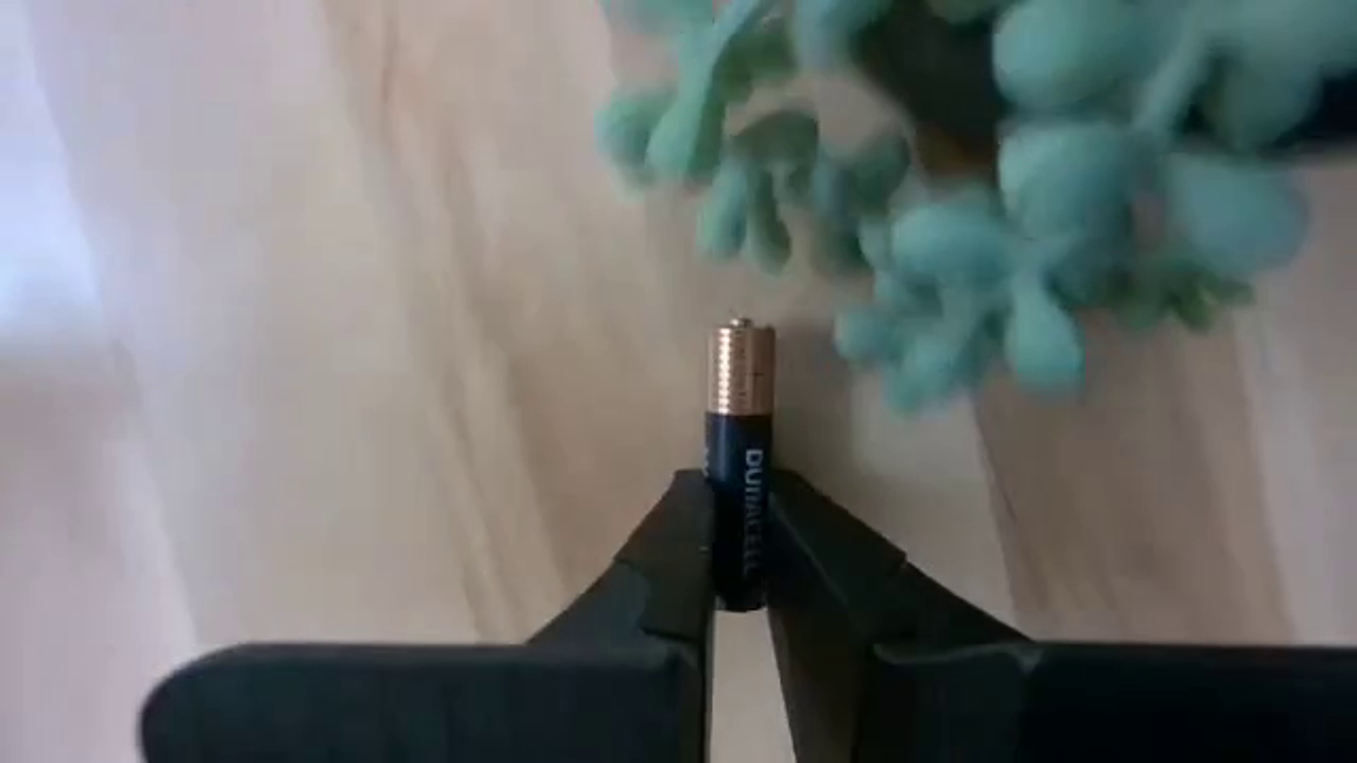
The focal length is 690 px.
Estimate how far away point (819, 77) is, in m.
0.10
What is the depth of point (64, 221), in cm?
10.8
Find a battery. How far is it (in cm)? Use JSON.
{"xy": [738, 458], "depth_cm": 9.8}
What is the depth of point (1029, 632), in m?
0.12
